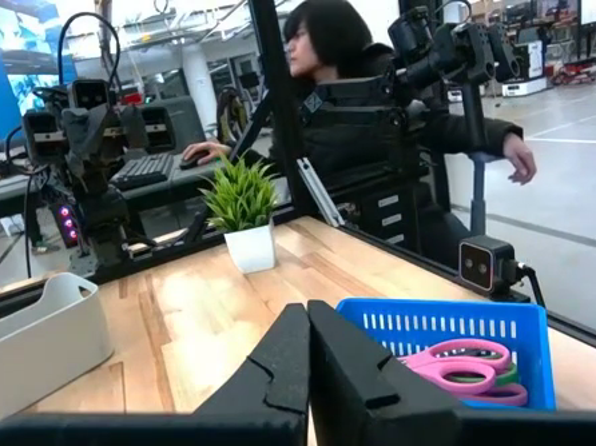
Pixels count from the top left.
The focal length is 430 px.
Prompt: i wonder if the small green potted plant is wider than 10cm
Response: no

